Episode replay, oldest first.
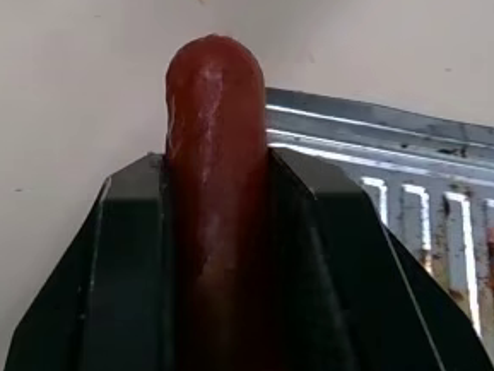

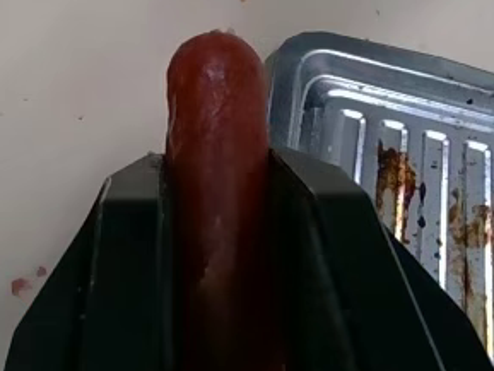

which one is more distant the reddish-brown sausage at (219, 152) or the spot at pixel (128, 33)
spot at pixel (128, 33)
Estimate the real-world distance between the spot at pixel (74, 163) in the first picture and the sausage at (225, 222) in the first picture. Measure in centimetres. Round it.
11
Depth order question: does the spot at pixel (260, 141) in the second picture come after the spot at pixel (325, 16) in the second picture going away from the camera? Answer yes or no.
no
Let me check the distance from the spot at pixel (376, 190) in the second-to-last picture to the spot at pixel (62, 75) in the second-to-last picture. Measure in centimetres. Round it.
10
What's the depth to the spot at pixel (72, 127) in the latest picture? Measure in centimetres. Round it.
18
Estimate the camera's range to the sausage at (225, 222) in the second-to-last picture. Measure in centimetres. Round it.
9
